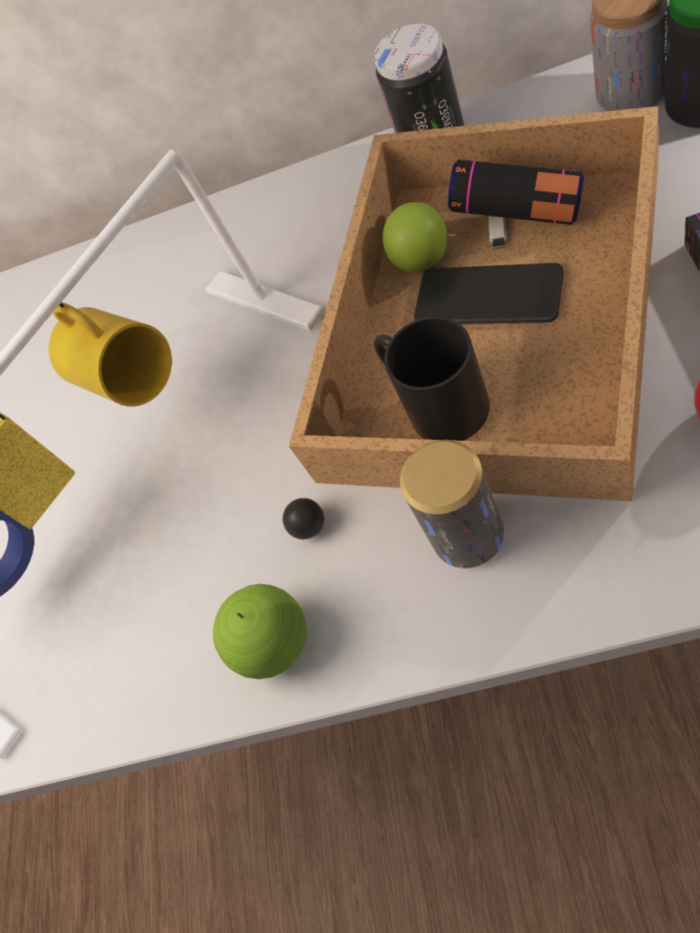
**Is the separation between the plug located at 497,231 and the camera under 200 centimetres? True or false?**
true

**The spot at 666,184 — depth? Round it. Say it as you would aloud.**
eighty-nine centimetres

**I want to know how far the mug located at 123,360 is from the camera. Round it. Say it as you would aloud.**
eighty-eight centimetres

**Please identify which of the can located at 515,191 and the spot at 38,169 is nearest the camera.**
the can located at 515,191

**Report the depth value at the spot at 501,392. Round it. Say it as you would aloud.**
eighty-three centimetres

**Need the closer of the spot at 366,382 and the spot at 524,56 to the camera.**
the spot at 366,382

